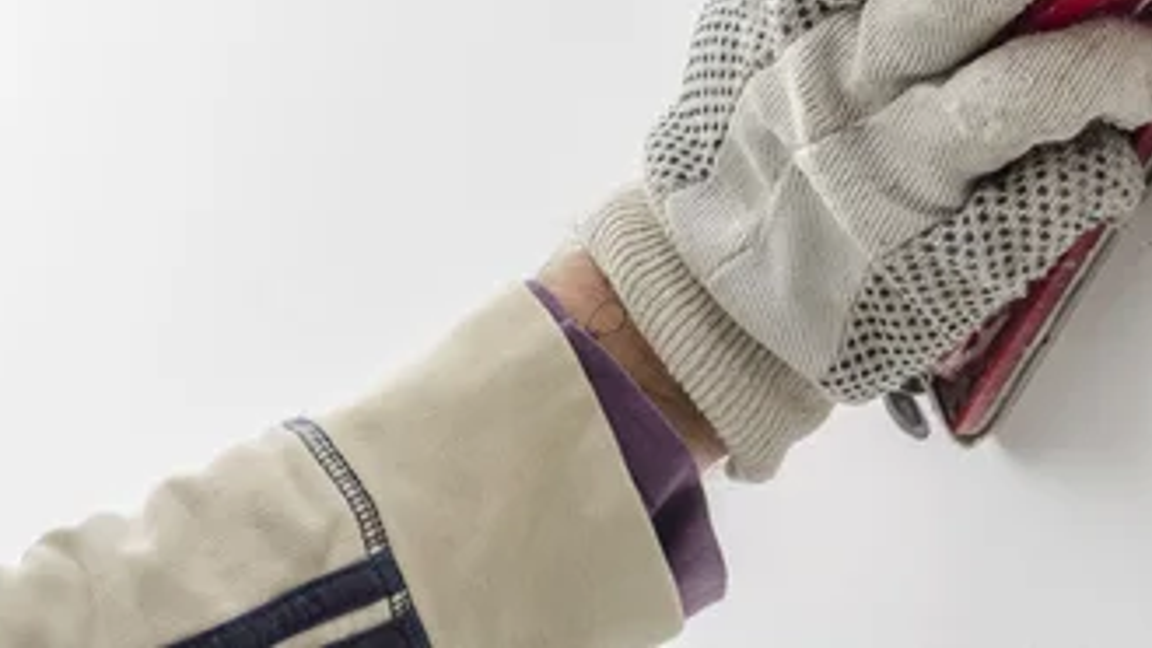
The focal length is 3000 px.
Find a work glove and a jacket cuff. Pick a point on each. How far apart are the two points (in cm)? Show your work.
Work glove: pixel (894, 103), depth ≈ 71.5 cm
Jacket cuff: pixel (653, 467), depth ≈ 75.4 cm
Gap in the image plane ≈ 10.9 cm
Depth gap = 75.4 - 71.5 = 3.9 cm
Total distance = sqrt(gap in the image plane^2 + depth gap^2) = sqrt(10.9^2 + 3.9^2) = 11.6 cm
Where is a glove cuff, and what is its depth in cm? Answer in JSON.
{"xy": [702, 341], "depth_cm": 76.2}
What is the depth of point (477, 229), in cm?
97.4
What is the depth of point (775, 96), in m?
0.735
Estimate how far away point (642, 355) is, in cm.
78.0
